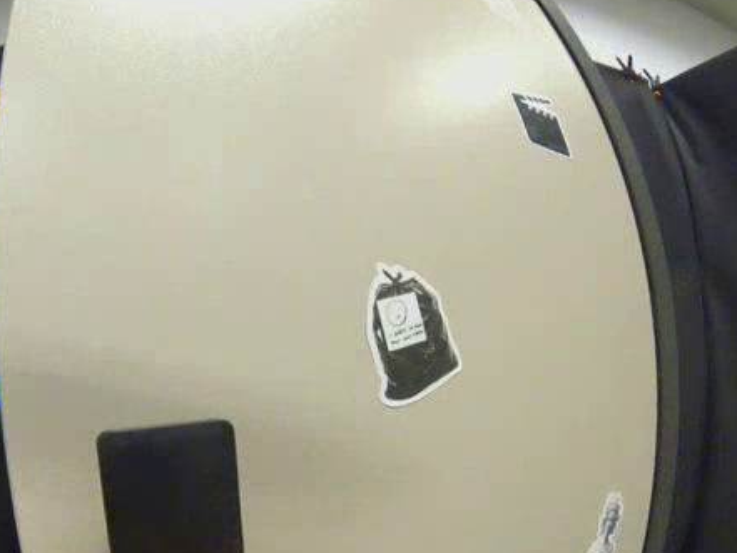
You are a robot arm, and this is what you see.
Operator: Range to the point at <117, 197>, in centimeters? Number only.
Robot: 15.5
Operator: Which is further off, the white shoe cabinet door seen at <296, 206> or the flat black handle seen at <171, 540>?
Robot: white shoe cabinet door
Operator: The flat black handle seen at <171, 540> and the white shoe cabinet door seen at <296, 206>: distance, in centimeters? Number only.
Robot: 13.2
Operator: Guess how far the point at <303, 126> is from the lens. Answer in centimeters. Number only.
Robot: 20.3
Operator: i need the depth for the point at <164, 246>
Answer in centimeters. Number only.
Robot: 15.9
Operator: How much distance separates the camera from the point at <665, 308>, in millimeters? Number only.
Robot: 313
